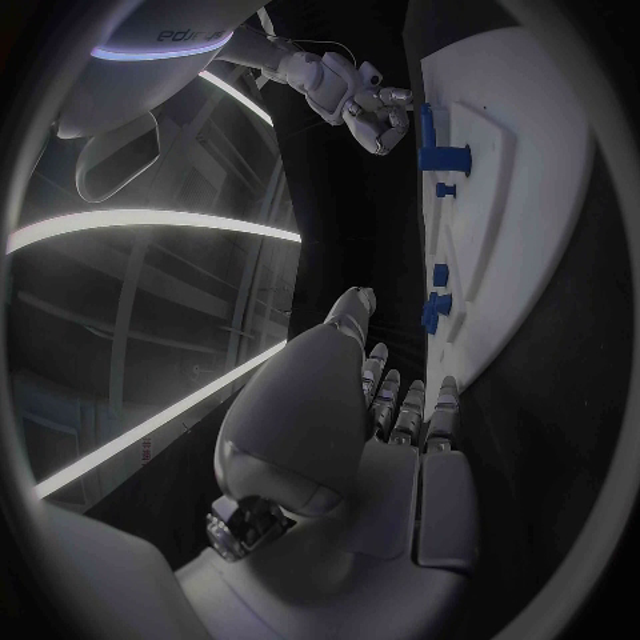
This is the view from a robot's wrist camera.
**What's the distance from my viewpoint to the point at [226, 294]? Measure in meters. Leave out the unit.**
2.328

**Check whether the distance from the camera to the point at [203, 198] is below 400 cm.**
yes

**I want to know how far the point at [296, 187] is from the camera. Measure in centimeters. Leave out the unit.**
148.4

